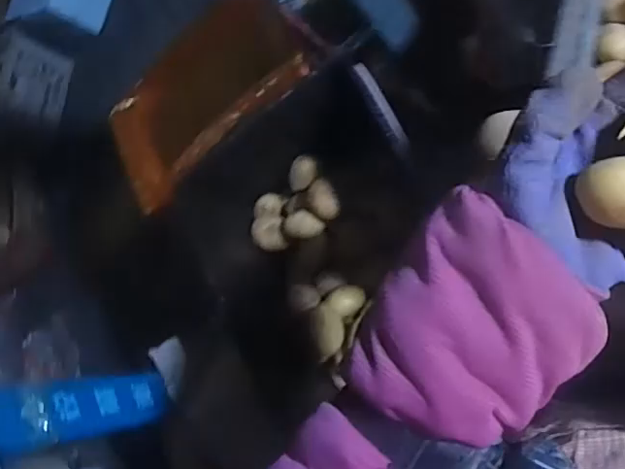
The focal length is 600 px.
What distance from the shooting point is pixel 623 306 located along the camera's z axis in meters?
0.464

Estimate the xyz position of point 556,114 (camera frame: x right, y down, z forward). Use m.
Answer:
(0.099, -0.053, 0.235)

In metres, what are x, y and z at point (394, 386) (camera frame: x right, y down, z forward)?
(0.036, 0.069, 0.263)

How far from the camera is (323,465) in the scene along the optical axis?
0.275 metres

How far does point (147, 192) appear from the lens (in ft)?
2.636

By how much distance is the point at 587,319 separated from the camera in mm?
250

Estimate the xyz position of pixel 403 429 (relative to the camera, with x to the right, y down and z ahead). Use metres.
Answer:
(0.041, 0.092, 0.273)

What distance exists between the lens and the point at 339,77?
644 mm

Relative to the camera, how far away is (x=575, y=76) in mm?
233

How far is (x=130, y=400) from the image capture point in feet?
2.504

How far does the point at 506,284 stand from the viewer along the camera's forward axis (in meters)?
0.245

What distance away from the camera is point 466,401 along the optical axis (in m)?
0.253
